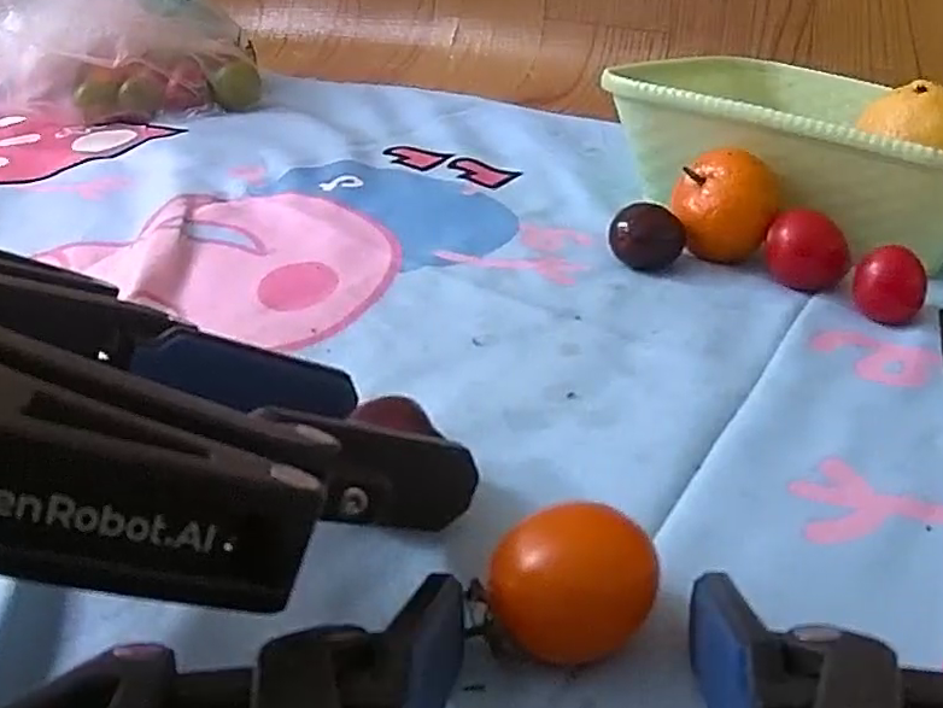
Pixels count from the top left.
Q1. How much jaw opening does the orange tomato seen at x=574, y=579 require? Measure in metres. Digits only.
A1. 0.028

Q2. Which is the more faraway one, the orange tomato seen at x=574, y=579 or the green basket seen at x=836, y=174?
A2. green basket

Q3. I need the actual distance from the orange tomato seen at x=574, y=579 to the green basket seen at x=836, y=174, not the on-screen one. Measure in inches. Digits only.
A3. 8.7

